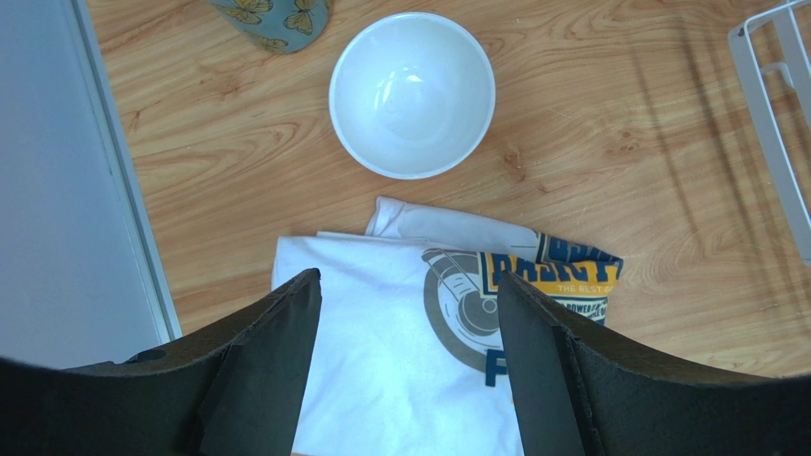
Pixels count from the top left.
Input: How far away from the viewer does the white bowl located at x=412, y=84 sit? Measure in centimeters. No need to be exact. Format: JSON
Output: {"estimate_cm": 33}
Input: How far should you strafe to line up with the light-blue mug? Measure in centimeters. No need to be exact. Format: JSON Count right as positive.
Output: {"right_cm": -10}
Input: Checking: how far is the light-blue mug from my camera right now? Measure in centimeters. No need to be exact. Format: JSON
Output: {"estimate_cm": 30}
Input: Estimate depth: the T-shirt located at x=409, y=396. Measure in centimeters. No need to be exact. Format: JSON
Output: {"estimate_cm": 32}
